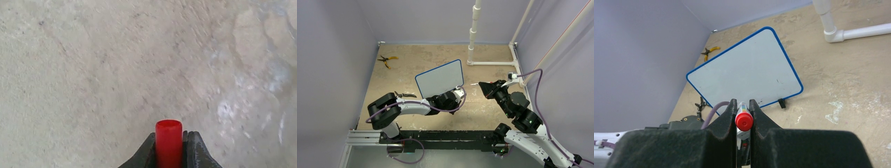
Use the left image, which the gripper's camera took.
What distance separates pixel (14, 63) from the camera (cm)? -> roughly 18.1 cm
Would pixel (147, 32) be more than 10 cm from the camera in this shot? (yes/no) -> yes
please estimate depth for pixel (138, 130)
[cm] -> roughly 18.4 cm
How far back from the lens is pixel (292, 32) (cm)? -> roughly 19.0 cm
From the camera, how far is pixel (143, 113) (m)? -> roughly 0.184 m
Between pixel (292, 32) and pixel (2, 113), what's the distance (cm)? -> roughly 18.9 cm
